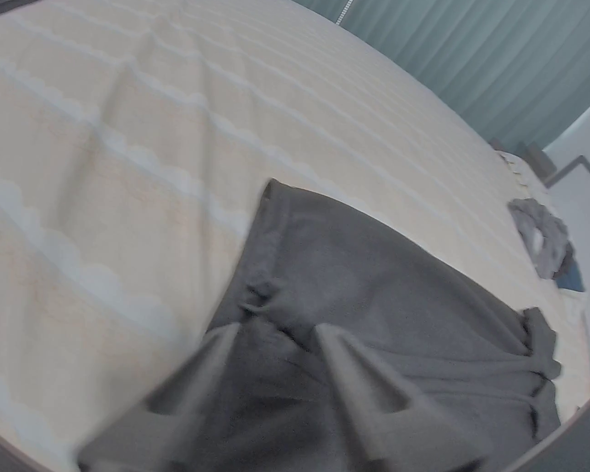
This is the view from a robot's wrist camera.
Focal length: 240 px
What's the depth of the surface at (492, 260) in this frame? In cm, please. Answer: 31.6 cm.
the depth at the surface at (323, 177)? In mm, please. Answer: 207 mm.
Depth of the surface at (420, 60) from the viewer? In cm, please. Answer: 108.6 cm.
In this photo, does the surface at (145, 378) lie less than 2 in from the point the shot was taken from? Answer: No.
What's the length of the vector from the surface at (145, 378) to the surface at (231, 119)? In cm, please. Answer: 19.4 cm.
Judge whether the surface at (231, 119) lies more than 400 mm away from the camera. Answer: No.
